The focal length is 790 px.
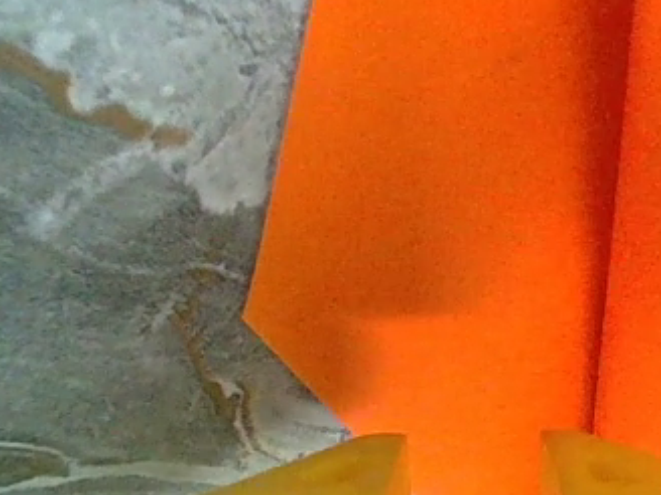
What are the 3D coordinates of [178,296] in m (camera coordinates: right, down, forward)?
(-0.015, 0.005, 0.083)

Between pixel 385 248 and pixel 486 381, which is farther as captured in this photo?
pixel 486 381

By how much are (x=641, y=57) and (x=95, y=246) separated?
67 millimetres

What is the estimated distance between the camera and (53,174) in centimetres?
7.1

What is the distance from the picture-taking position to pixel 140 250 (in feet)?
0.257

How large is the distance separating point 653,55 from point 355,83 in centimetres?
4.1

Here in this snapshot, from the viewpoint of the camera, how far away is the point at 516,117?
9.1 cm

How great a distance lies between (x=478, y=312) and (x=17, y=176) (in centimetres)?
5.9

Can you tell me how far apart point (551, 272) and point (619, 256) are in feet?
0.038

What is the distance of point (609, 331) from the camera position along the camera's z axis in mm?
116

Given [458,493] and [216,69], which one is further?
[458,493]

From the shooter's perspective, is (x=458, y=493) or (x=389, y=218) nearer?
(x=389, y=218)

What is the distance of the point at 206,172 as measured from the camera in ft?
0.254

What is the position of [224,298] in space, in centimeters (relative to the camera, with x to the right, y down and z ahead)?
(-1.1, 0.5, 8.6)

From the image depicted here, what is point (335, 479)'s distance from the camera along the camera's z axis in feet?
0.263

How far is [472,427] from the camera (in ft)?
0.379

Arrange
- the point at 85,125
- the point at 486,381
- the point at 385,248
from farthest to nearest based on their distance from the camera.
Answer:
the point at 486,381 > the point at 385,248 > the point at 85,125

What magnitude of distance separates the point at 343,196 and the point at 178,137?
0.063ft

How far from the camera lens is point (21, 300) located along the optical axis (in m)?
0.075

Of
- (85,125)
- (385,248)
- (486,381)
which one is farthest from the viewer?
(486,381)

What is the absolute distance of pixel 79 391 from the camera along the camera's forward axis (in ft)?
0.273

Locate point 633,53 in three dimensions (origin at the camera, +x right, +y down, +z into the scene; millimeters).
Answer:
(38, -25, 94)

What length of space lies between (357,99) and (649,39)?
1.58 inches
